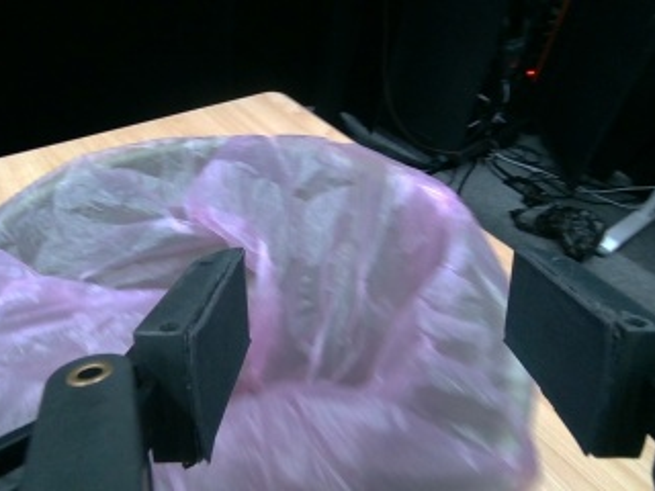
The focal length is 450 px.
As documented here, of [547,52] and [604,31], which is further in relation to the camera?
[547,52]

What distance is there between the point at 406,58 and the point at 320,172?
1.513 meters

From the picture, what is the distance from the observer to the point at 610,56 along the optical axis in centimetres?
141.4

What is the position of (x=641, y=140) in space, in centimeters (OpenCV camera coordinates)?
(118.6, -39.8, 163.2)

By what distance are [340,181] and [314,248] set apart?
3.5 cm

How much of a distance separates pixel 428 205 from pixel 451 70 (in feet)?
4.921

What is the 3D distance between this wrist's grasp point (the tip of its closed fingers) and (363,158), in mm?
111

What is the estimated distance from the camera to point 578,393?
0.244ft

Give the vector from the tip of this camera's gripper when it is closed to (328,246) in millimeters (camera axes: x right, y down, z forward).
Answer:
(-12, -8, 88)

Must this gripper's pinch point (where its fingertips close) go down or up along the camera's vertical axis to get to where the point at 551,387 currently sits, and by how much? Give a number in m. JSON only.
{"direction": "down", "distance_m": 0.018}

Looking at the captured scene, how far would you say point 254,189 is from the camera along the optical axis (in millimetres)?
206

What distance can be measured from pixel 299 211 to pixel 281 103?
1.727 ft

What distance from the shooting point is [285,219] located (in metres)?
0.203

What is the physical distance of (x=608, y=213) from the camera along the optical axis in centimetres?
166.0

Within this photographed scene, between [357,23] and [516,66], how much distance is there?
70.3 cm

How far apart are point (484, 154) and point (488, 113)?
16.9 centimetres

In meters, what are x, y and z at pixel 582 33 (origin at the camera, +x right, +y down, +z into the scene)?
(0.907, -0.754, 1.545)

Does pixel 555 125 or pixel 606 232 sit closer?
pixel 606 232

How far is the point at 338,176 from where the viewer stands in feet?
0.685

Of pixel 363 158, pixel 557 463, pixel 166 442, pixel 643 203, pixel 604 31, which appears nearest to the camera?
pixel 166 442

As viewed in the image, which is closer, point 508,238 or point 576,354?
point 576,354

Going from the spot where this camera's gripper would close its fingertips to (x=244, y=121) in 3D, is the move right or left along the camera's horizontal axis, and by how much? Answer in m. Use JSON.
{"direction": "left", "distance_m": 0.130}

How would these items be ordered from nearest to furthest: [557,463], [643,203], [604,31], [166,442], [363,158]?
1. [166,442]
2. [363,158]
3. [557,463]
4. [604,31]
5. [643,203]

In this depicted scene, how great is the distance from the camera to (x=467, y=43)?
4.765 ft

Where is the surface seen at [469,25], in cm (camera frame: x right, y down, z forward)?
(46.1, -71.3, 142.2)

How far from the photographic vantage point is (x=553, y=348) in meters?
0.082

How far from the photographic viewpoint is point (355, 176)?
208 millimetres
